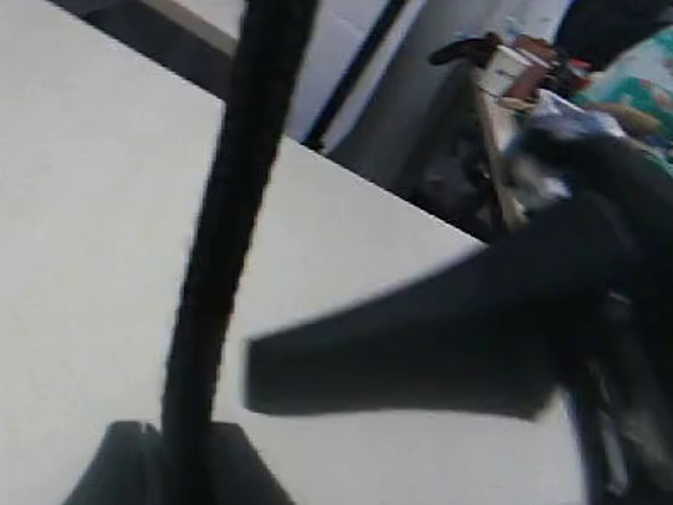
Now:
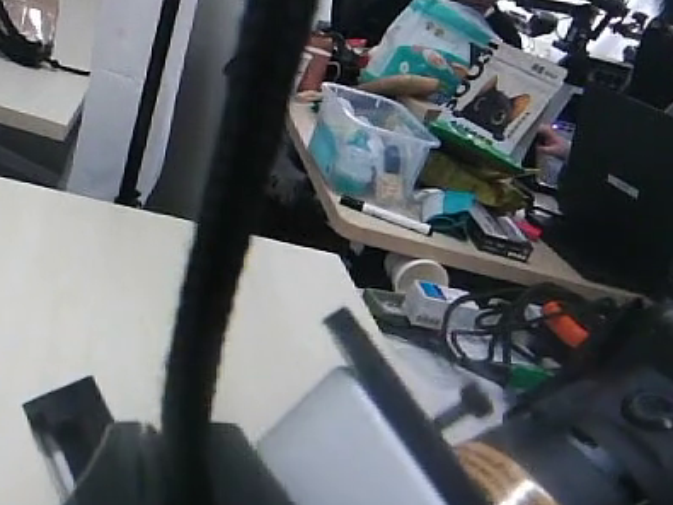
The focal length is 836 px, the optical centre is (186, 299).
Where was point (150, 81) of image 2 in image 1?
[373, 32]
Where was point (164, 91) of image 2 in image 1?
[383, 47]
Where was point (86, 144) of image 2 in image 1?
hidden
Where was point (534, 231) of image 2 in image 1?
out of view
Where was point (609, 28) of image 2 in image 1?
out of view
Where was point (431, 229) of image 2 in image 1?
hidden
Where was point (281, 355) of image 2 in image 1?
hidden
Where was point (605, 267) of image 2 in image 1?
out of view
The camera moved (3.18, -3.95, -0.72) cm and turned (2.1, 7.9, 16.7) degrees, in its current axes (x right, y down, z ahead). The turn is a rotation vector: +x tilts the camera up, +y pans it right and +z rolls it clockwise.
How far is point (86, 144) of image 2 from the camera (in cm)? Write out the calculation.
Same point in image 1: hidden, so can't triangulate
Depth ≈ 109.1 cm
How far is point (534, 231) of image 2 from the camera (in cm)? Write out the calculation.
Same point in image 1: out of view, so can't triangulate
Depth ≈ 141.0 cm
